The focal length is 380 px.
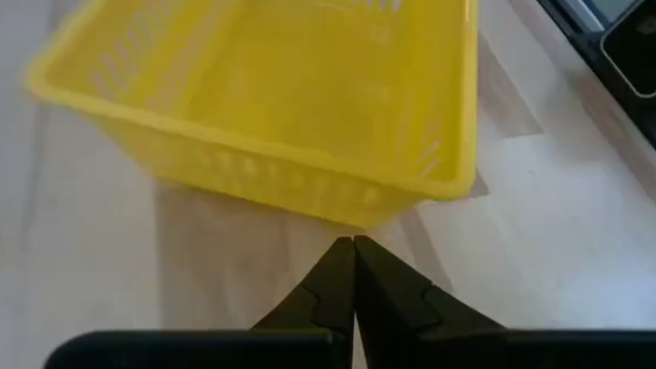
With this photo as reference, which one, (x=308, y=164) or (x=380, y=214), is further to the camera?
(x=380, y=214)

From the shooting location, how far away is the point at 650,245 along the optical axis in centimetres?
16.1

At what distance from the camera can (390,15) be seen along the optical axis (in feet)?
0.680

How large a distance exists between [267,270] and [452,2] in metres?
0.124

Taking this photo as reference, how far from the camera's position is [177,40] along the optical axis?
0.153 meters

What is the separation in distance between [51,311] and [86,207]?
3.7cm

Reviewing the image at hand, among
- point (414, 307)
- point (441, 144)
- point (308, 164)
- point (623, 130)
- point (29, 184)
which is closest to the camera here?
point (414, 307)

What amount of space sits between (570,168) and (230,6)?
0.604 ft

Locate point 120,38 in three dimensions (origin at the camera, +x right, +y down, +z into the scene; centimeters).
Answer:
(-6.7, -4.7, 12.0)

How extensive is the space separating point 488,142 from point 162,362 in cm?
17.3

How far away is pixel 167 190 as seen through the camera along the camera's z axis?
143mm

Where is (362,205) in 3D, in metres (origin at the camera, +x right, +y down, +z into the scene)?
(0.011, 0.006, 0.116)

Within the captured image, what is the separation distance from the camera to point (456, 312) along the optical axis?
0.063 metres

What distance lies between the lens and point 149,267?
12.8 cm

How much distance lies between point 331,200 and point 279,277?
0.036 m

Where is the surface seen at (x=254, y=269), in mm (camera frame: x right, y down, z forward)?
(-26, 30, 132)

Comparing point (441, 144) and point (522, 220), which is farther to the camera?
point (522, 220)

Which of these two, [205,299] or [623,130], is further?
[623,130]

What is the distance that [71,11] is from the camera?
0.603ft

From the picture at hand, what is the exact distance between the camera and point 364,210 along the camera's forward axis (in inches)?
4.70

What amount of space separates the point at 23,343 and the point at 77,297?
0.018 metres

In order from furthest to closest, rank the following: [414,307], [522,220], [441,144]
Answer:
[522,220] → [441,144] → [414,307]

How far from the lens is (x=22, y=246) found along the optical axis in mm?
125
